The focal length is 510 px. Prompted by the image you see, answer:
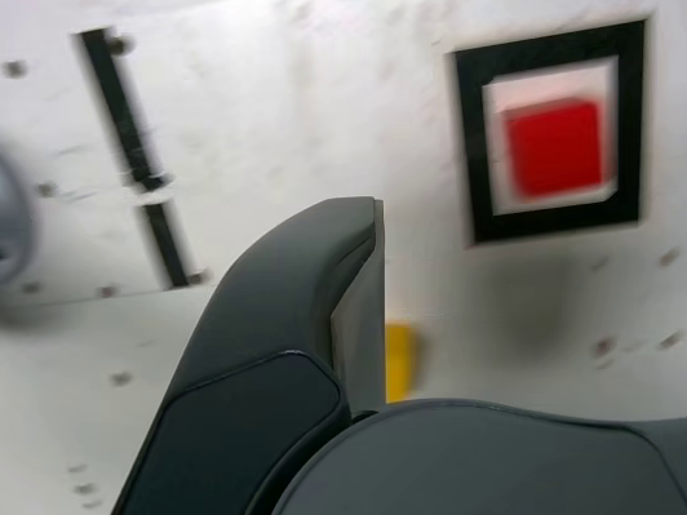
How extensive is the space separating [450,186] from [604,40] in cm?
10.2

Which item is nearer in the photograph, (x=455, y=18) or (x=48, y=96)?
(x=455, y=18)

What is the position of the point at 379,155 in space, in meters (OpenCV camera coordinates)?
(0.020, -0.056, 0.276)

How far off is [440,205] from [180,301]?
175 millimetres

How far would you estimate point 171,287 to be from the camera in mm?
324

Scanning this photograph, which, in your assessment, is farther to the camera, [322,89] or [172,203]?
[172,203]

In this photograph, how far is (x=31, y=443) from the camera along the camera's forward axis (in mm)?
391

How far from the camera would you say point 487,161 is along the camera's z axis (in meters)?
0.27

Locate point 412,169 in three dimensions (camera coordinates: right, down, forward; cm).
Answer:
(3.8, -4.8, 27.6)

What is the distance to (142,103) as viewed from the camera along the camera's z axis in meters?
0.28

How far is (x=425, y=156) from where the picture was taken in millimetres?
272

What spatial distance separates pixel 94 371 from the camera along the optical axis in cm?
35.8

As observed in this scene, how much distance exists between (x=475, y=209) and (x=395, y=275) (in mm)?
60

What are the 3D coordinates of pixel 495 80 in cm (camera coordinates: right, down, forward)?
(7.7, -9.0, 25.3)

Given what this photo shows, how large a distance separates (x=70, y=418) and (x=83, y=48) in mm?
260

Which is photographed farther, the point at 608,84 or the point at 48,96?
the point at 48,96

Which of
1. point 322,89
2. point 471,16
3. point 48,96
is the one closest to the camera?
point 471,16

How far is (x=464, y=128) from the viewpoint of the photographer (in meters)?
0.26

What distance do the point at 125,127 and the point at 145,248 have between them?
0.07 meters

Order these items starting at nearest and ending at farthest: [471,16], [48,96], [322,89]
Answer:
[471,16], [322,89], [48,96]

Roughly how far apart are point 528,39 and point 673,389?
22.7cm

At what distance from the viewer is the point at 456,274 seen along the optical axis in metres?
0.29

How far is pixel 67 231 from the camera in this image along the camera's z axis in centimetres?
32.0
